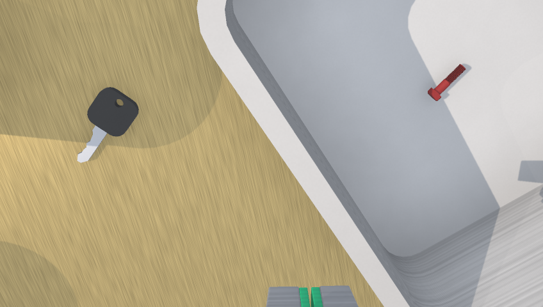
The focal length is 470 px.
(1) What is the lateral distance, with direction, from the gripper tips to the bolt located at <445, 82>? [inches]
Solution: 2.9 in right
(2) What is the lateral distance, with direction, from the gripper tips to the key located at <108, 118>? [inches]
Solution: 3.3 in left
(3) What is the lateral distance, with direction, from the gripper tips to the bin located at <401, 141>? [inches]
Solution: 2.2 in right
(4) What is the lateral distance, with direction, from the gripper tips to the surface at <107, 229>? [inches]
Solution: 3.6 in left
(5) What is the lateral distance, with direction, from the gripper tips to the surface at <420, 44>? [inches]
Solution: 2.4 in right
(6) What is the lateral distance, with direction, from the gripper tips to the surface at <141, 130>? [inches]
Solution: 2.7 in left
